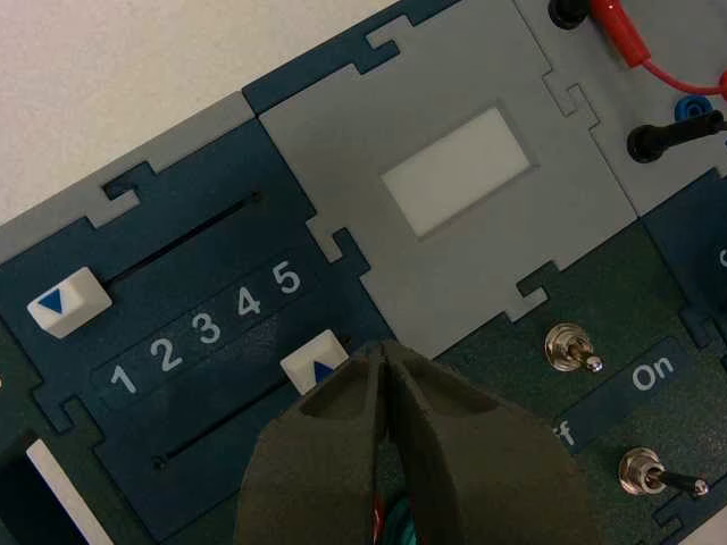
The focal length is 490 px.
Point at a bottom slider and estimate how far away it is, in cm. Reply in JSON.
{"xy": [310, 363], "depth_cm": 14.7}
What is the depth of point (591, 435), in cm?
17.2
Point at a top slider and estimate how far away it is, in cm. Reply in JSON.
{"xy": [69, 303], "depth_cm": 13.5}
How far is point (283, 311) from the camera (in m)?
0.158
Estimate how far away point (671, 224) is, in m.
0.178
